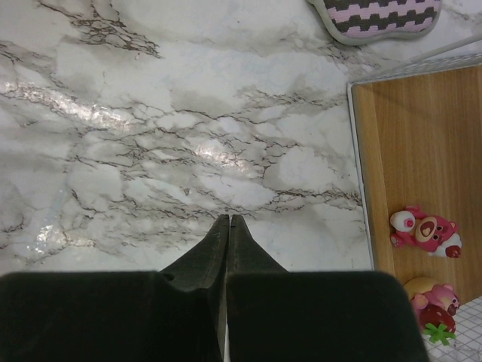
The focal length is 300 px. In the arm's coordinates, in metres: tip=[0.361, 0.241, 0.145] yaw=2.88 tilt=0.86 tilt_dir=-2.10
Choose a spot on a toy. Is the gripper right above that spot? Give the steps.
Toy: pixel (431, 233)
Going straight down, the gripper lands at: (195, 197)
Gap right in the picture: about 0.220 m
Gap up in the picture: about -0.040 m
Picture right, in the arm's axes = (cos(yaw), sin(yaw)) = (cos(2.88), sin(2.88)) = (-0.966, 0.259)
Picture up, in the arm's axes = (-sin(yaw), cos(yaw)) = (-0.259, -0.966)
Move = gap right * picture right + gap up * picture up = 0.220 * (-0.966, 0.259) + (-0.040) * (-0.259, -0.966) = (-0.202, 0.096) m
Target = tip + move = (0.361, 0.241) + (-0.202, 0.096) = (0.159, 0.337) m
Length of the move = sqrt((-0.202)^2 + 0.096^2) = 0.224 m
Lined up (within 0.02 m)? 0.224 >= 0.02, so no
